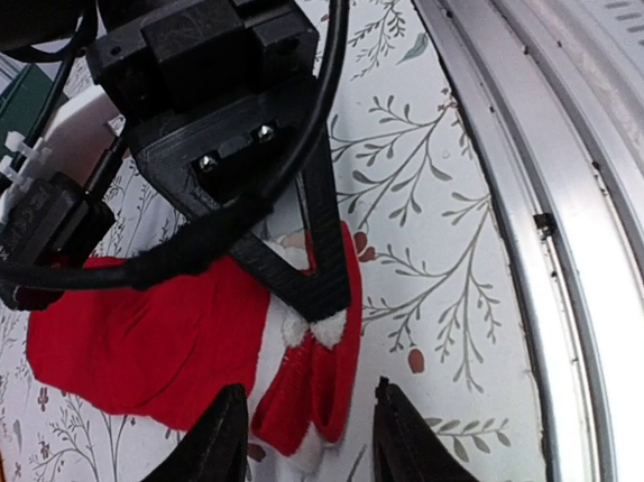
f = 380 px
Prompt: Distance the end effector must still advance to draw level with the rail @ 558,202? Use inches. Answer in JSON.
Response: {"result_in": 1.8}

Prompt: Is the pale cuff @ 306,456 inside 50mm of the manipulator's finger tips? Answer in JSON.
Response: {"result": true}

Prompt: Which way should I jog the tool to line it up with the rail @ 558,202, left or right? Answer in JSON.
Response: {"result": "right"}

